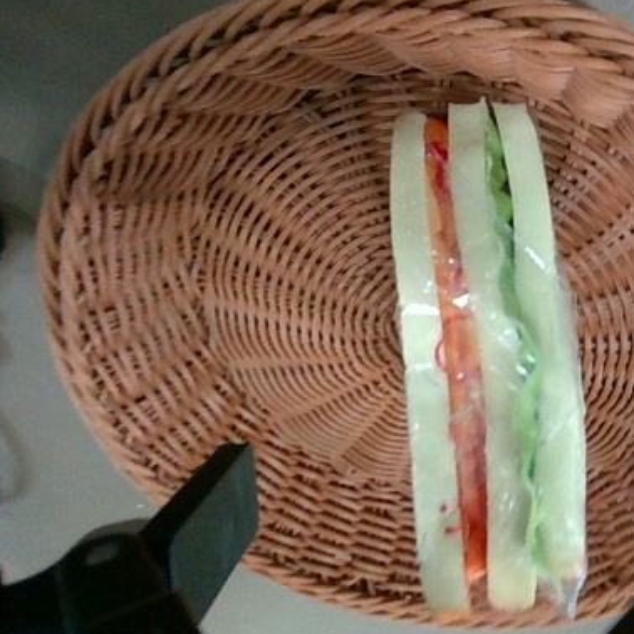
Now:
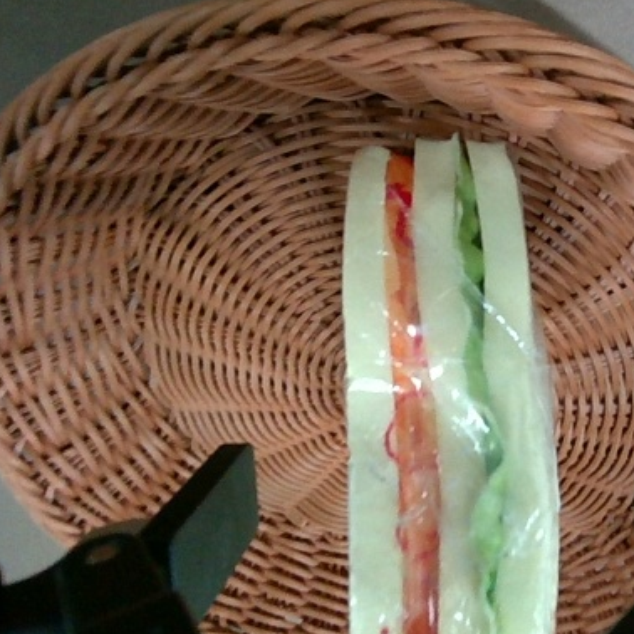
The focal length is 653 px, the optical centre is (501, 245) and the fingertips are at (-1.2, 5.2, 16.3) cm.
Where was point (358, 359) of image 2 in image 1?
[409, 289]
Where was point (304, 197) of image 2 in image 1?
[349, 162]
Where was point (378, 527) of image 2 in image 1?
[434, 423]
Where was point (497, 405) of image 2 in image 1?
[530, 323]
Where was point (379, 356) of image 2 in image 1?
[427, 286]
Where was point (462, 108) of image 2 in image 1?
[486, 76]
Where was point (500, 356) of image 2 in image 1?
[530, 281]
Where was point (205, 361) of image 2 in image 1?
[260, 319]
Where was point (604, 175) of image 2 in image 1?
[612, 131]
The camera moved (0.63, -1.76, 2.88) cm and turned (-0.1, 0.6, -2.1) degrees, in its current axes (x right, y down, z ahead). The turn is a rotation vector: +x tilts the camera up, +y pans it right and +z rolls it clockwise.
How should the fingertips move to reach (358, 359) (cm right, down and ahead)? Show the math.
In image 1: (409, 289)
Lens distortion: small
Without the rotation = (409, 289) rotated by (0.1, -0.6, 2.1) degrees = (400, 284)
Disparity in y = 284 - 359 = -75 px
Pixels from centre = 284 - 245 = 39 px
Depth = (focal length * move down - pixels from centre * move ahead) / disparity = (653 * (-1.76) - 39 * 2.88) / (-75) = (-1149.28 - 112.32) / (-75) = -1261.6 / (-75) = 16.8 cm
Right of the camera = (x - centre x) * depth / focal length = (358 - 501) * 16.8 / 653 = -3.7 cm
Down from the camera = (y - centre y) * depth / focal length = (359 - 245) * 16.8 / 653 = 2.9 cm
From the fingertips = (right, down, depth) - fingertips = (-3.7, 2.9, 16.8) - (-1.2, 5.2, 16.3) = (-2.5, -2.3, 0.5) cm
Between the fingers? no
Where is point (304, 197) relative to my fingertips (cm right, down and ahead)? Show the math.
In image 1: (349, 162)
Lens distortion: small
Without the rotation = (349, 162) rotated by (0.1, -0.6, 2.1) degrees = (345, 155)
Disparity in y = 155 - 197 = -42 px
Pixels from centre = 155 - 245 = -90 px
Depth = (focal length * move down - pixels from centre * move ahead) / disparity = (653 * (-1.76) - (-90) * 2.88) / (-42) = (-1149.28 - (-259.2)) / (-42) = -890.08 / (-42) = 21.2 cm
Right of the camera = (x - centre x) * depth / focal length = (304 - 501) * 21.2 / 653 = -6.4 cm
Down from the camera = (y - centre y) * depth / focal length = (197 - 245) * 21.2 / 653 = -1.6 cm
From the fingertips = (right, down, depth) - fingertips = (-6.4, -1.6, 21.2) - (-1.2, 5.2, 16.3) = (-5.2, -6.8, 4.9) cm
Between the fingers? no
